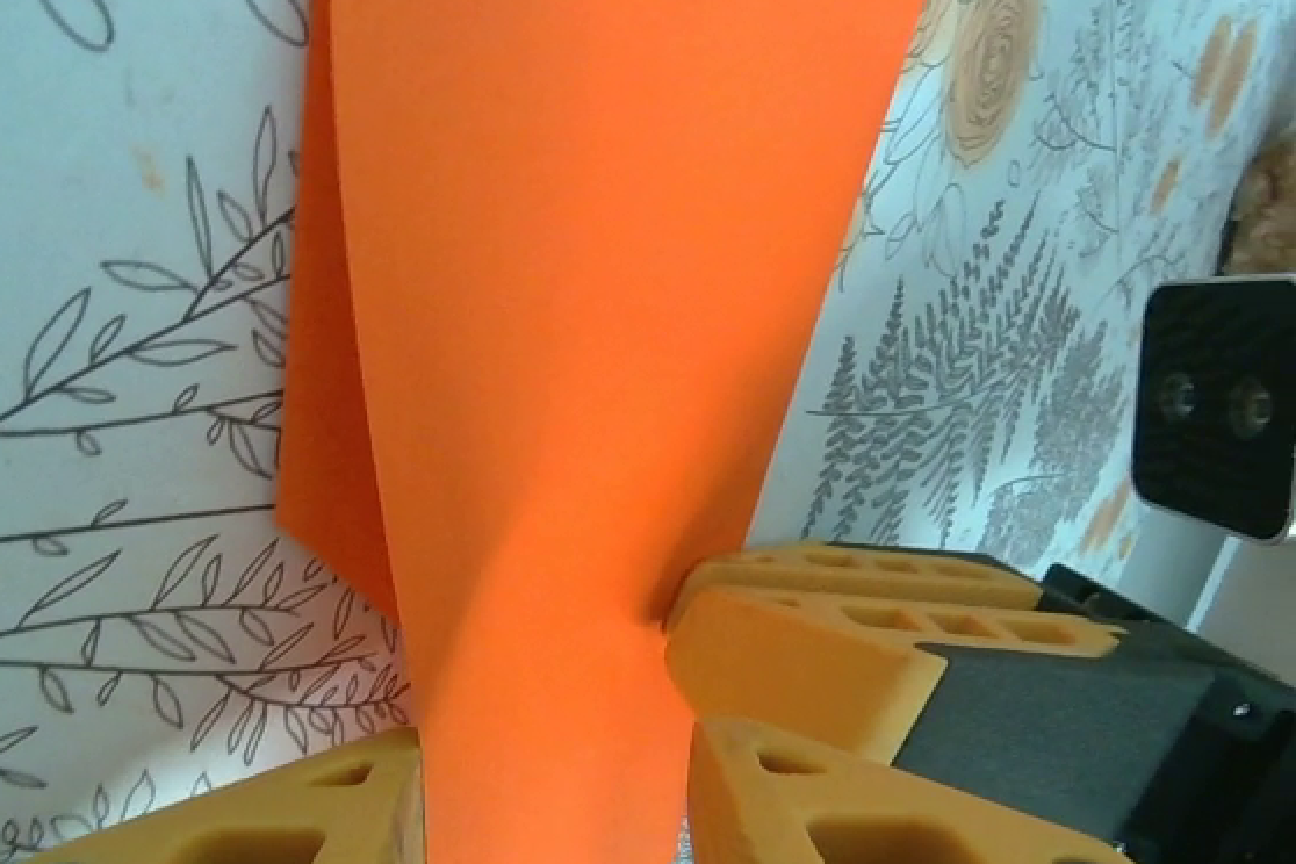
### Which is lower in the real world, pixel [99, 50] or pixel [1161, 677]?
pixel [99, 50]

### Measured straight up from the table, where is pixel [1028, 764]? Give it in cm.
about 6 centimetres

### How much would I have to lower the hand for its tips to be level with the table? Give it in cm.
about 3 centimetres

